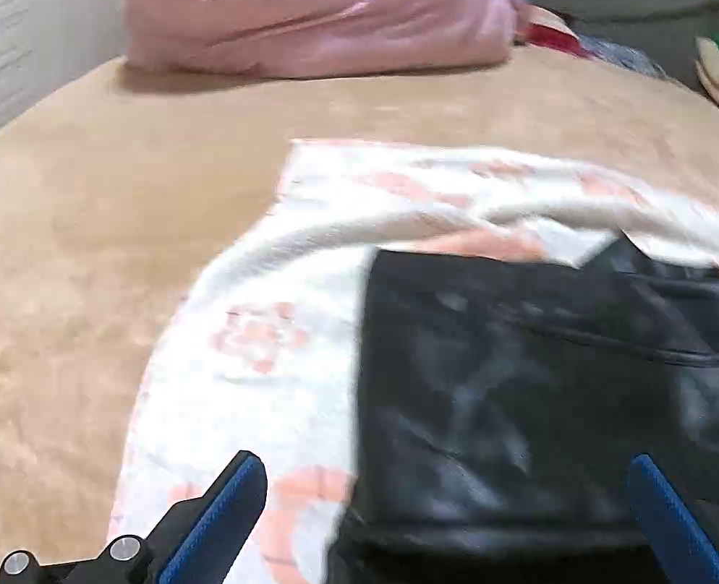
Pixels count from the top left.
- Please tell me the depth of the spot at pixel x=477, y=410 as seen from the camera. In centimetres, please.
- 20 centimetres
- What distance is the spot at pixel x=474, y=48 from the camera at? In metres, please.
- 0.80 metres
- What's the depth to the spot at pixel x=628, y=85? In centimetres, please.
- 103 centimetres
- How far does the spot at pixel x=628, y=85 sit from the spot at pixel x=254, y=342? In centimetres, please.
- 128 centimetres
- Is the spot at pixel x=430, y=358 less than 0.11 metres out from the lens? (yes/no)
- No
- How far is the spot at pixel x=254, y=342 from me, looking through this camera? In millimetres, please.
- 279 millimetres
